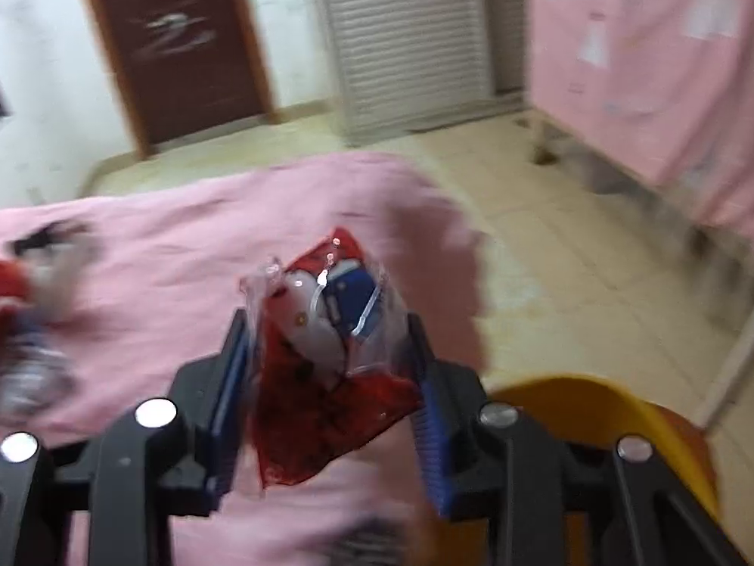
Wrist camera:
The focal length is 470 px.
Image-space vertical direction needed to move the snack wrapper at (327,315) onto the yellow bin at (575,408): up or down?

down

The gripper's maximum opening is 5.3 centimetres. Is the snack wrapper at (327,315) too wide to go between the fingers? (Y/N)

N

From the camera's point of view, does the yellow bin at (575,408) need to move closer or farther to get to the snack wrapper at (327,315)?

closer

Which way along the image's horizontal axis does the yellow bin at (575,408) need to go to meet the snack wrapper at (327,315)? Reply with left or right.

left

